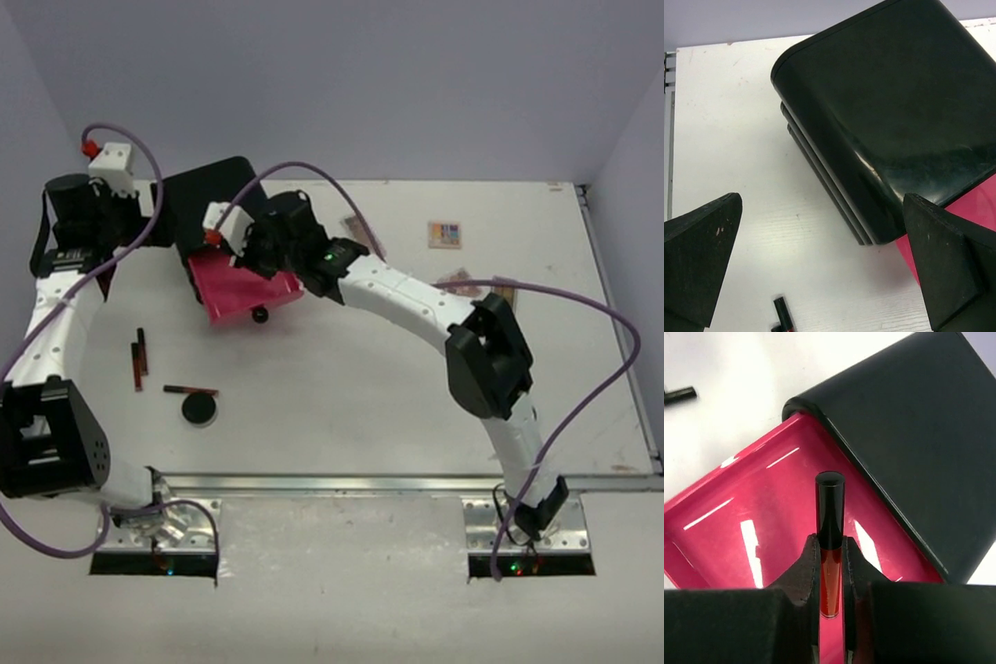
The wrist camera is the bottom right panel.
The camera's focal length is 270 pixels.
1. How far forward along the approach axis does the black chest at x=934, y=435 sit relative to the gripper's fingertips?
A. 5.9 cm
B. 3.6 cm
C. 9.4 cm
C
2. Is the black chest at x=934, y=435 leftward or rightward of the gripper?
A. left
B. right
B
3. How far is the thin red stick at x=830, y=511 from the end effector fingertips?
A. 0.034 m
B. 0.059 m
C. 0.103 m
A
